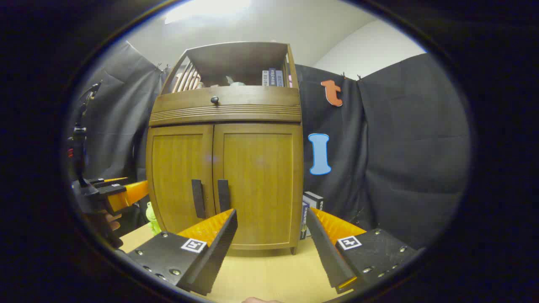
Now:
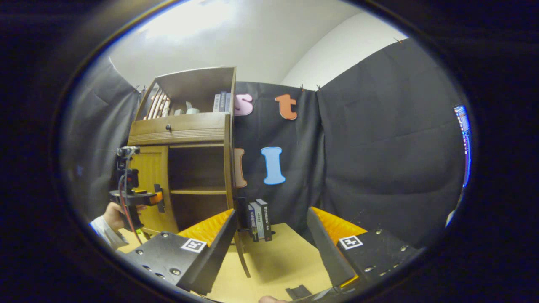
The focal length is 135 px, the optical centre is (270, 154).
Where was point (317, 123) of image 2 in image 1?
[360, 114]
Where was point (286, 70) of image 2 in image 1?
[318, 57]
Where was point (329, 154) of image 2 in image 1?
[372, 146]
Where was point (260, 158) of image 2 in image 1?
[307, 145]
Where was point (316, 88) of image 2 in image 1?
[356, 78]
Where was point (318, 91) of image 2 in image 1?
[359, 81]
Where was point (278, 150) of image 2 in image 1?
[326, 137]
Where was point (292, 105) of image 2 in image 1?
[337, 92]
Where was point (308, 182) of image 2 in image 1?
[351, 174]
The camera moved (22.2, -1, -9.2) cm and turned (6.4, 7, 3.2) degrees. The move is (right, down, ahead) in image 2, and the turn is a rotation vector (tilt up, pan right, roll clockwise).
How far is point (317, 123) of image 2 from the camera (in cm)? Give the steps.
In image 1: (360, 114)
Lens distortion: too large to triangulate
Estimated depth ≈ 117.2 cm
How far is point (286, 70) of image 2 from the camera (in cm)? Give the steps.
In image 1: (318, 57)
Lens distortion: too large to triangulate
Estimated depth ≈ 214.7 cm
